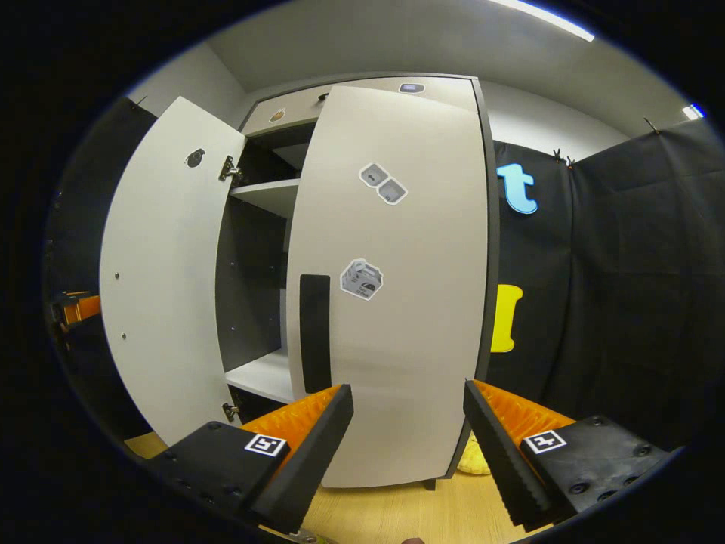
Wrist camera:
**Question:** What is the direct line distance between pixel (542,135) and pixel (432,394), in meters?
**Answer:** 1.484 m.

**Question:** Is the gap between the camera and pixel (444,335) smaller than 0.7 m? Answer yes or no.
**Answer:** Yes.

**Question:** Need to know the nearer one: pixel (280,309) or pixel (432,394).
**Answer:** Pixel (432,394).

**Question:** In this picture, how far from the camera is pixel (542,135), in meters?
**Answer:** 0.846 m.

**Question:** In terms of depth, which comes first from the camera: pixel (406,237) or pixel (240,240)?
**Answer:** Pixel (406,237).

